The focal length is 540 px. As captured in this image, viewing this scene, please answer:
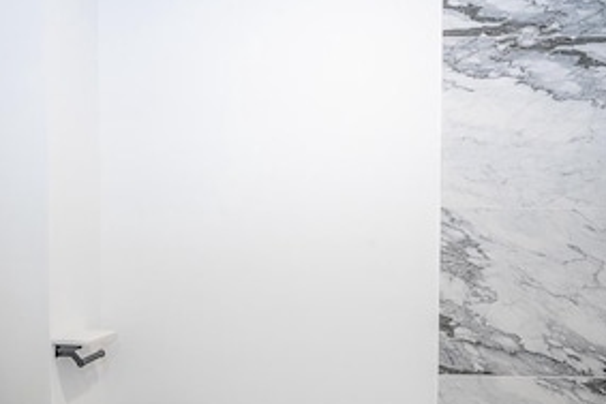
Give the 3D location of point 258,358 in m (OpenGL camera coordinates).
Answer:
(-0.17, -0.59, -1.93)

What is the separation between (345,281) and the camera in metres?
1.93

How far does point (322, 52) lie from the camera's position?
78.6 inches

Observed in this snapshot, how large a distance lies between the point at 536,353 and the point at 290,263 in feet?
3.07

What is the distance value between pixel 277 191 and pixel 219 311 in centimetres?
49

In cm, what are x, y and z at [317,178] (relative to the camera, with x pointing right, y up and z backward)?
(5, 7, -196)

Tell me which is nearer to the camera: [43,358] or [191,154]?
[43,358]

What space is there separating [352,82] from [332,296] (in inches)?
30.4

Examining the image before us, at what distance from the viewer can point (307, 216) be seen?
1953 mm

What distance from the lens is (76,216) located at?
1.84 metres

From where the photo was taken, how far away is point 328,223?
1.95 m

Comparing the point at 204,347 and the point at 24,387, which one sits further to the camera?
the point at 204,347

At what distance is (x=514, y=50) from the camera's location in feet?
6.42

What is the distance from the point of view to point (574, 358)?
1849 mm

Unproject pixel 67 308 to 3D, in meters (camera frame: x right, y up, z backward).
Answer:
(-0.78, -0.37, -1.75)

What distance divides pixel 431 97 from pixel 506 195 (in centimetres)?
44

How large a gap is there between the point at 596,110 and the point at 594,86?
0.08 metres

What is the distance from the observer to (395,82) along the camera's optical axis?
6.48 ft

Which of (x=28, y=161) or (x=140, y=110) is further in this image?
(x=140, y=110)

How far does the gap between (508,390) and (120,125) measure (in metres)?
1.71

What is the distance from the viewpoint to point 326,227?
6.39 feet
